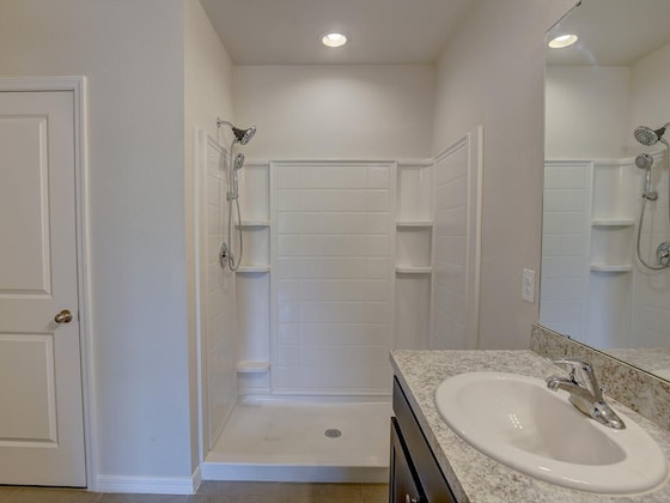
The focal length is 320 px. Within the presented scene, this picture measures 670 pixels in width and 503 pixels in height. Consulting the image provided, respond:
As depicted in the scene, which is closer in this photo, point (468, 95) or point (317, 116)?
point (468, 95)

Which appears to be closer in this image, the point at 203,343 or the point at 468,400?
the point at 468,400

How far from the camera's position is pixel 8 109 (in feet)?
4.95

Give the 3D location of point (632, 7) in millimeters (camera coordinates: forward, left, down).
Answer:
(919, -833, -684)

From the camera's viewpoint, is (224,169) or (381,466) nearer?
(381,466)

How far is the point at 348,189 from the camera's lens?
2400 mm

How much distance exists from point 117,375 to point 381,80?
2.56 m

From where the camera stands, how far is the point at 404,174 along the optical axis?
8.10 ft

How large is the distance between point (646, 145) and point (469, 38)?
1.34 metres

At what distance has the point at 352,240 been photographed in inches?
95.5

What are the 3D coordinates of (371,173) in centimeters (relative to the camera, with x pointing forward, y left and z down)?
(240, -27, -59)

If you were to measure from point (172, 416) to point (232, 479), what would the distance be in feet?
1.69

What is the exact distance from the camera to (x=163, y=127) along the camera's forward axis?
153 cm

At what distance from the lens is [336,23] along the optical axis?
6.22 ft

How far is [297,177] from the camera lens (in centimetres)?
238

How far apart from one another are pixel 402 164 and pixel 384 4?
1013 mm

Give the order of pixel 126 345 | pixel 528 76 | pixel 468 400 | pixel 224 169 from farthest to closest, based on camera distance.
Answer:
pixel 224 169
pixel 126 345
pixel 528 76
pixel 468 400

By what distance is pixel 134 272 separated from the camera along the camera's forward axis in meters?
1.56

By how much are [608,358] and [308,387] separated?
6.47 feet

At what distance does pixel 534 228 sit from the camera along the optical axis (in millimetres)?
1266

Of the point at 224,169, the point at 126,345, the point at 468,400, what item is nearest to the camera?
the point at 468,400

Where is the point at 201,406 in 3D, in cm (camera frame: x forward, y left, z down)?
(173, 75, 86)

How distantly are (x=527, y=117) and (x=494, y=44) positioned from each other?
1.69ft
